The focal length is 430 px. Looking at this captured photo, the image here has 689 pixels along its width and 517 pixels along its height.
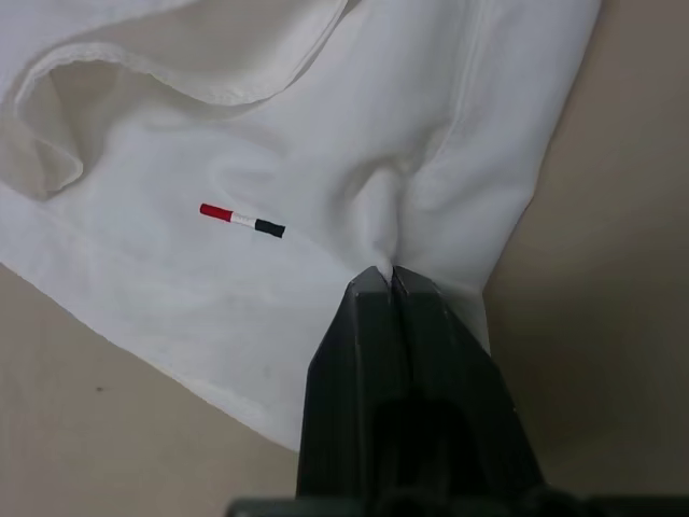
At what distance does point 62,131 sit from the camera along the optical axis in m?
0.13

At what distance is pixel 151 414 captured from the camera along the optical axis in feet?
0.42

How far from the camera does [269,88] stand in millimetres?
117

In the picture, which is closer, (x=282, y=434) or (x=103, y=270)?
(x=282, y=434)

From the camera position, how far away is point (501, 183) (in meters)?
0.09

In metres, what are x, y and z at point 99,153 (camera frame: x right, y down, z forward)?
(-0.081, -0.035, 0.140)

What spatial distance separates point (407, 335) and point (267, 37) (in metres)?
0.09

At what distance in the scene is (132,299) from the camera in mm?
133

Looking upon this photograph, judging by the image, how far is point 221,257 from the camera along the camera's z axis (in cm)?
12.2

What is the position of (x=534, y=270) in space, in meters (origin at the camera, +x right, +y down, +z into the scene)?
(0.044, 0.003, 0.098)

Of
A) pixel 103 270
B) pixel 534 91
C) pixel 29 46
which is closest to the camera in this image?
pixel 534 91

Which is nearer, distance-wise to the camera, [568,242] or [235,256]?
[568,242]

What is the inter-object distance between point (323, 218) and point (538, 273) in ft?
0.17

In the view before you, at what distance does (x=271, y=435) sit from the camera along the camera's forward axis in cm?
11.1

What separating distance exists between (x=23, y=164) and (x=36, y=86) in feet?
0.12

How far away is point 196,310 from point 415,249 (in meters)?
0.07

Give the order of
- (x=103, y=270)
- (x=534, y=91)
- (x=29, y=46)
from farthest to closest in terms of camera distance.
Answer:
1. (x=103, y=270)
2. (x=29, y=46)
3. (x=534, y=91)

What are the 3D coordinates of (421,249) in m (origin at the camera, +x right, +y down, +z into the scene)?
(0.018, -0.002, 0.097)

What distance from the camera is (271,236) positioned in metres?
0.11

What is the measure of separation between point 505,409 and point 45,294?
162 millimetres

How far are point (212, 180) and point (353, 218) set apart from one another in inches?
1.96

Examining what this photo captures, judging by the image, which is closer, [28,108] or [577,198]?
[577,198]

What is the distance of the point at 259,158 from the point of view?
0.379 feet
